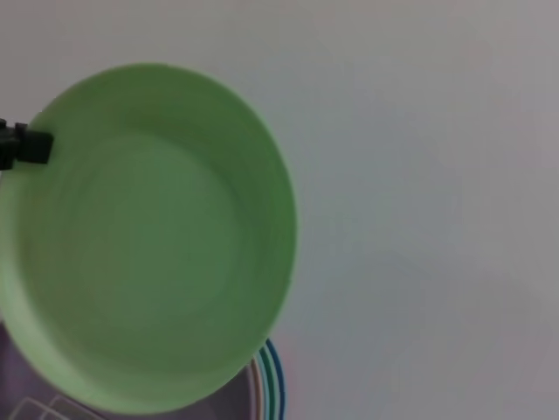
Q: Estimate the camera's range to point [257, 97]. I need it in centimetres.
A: 61.8 centimetres.
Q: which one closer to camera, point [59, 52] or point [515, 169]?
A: Point [515, 169].
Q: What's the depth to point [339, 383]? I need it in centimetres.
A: 53.8 centimetres.
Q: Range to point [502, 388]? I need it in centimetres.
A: 51.6 centimetres.
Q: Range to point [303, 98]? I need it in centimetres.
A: 61.1 centimetres.
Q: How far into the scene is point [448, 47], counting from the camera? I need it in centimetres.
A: 60.3 centimetres.
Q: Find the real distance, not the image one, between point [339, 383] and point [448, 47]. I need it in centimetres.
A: 38.8 centimetres.
